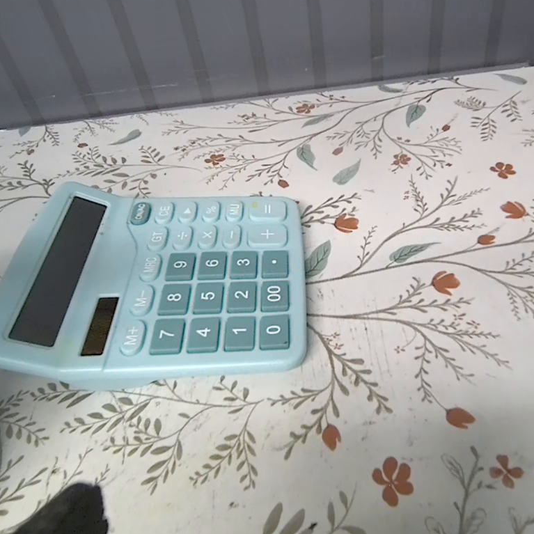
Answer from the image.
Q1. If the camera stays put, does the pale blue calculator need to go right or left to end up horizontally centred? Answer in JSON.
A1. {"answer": "right"}

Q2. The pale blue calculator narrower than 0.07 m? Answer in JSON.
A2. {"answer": false}

